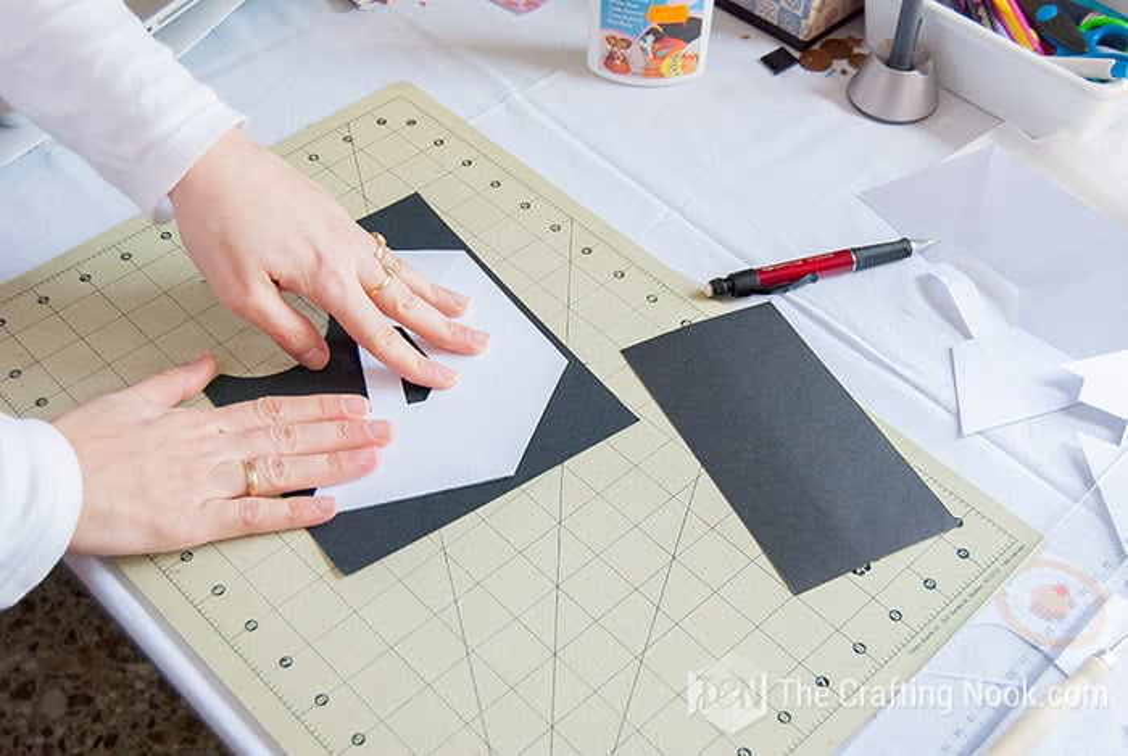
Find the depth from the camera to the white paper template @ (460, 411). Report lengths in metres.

0.954 metres

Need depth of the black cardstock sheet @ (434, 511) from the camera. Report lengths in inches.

35.9 inches

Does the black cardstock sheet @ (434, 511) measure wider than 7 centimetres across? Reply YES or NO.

YES

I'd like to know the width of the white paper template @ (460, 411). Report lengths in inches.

4.8 inches

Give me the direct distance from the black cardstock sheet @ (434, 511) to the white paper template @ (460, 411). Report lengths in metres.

0.067 metres

